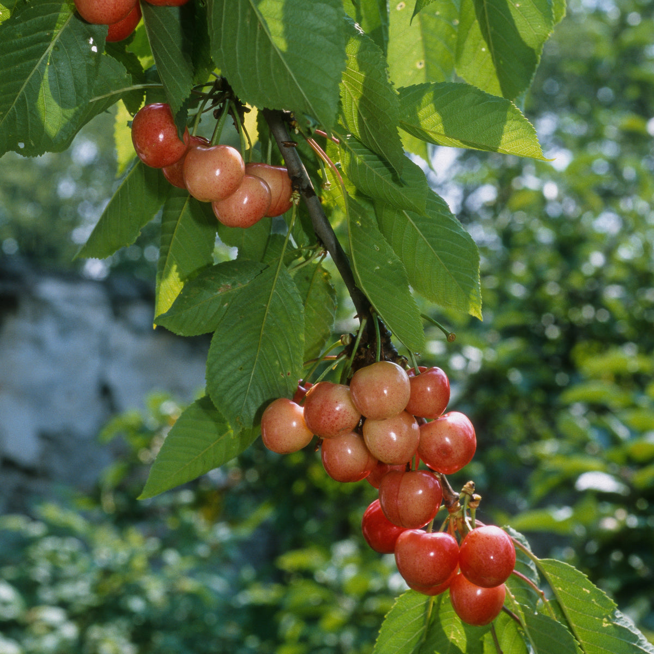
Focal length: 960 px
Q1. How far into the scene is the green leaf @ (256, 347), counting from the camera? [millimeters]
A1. 338 mm

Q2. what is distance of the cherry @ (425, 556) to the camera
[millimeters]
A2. 331 mm

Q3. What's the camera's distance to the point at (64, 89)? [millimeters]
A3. 311 mm

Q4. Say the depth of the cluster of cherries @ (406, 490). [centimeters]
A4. 32.9 cm

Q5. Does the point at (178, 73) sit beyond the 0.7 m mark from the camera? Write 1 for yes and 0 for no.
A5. 0

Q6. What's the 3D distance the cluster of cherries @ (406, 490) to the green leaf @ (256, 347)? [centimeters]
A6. 7.2 cm

